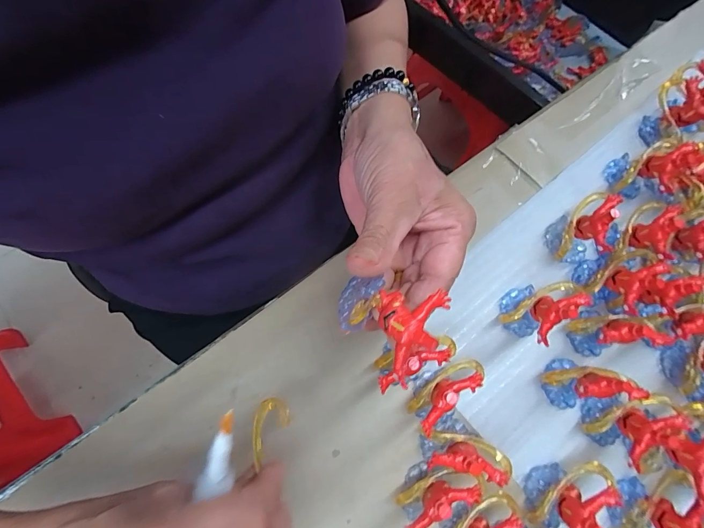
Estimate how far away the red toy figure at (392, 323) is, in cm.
18.1
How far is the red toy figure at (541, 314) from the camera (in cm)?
24.5
